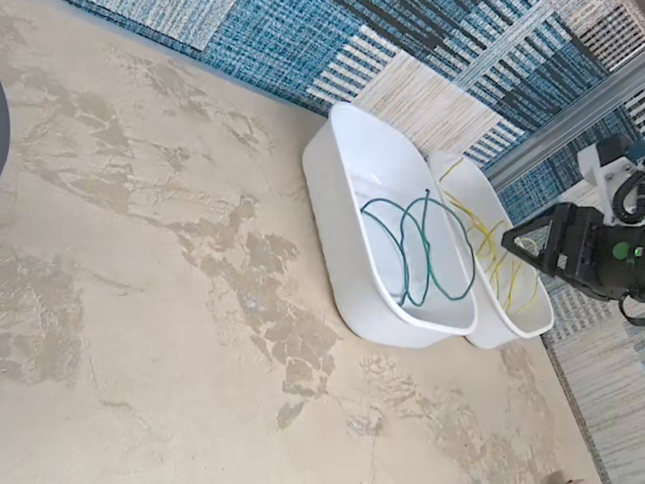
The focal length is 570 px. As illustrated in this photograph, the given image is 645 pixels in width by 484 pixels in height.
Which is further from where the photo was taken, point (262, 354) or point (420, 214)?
point (420, 214)

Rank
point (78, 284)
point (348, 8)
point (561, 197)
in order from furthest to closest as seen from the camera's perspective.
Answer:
point (561, 197) > point (348, 8) > point (78, 284)

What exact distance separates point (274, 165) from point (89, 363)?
0.29 m

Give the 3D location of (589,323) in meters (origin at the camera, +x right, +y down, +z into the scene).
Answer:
(0.412, 0.119, 0.846)

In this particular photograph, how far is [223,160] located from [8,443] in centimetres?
29.5

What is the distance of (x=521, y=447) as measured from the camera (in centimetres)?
63.8

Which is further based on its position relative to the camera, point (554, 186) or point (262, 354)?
point (554, 186)

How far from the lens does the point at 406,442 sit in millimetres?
506

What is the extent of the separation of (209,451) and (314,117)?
1.360 ft

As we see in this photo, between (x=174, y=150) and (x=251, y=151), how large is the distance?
91mm

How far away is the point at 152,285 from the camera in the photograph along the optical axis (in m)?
0.41

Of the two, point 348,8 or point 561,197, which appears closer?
point 348,8

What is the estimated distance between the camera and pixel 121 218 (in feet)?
1.38

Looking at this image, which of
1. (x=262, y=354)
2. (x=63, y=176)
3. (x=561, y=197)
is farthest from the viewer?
(x=561, y=197)

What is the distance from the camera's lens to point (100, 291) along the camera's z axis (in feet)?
1.25

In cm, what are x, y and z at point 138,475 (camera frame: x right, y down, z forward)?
(-10.7, 12.9, 33.4)

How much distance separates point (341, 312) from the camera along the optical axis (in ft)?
1.71

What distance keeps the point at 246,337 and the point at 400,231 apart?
11.12 inches

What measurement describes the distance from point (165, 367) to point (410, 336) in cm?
23.7

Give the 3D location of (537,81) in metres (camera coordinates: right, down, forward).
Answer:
(0.312, -0.215, 0.819)

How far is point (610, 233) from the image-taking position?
522 mm

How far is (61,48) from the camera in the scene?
0.47m

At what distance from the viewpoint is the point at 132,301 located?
0.39 meters
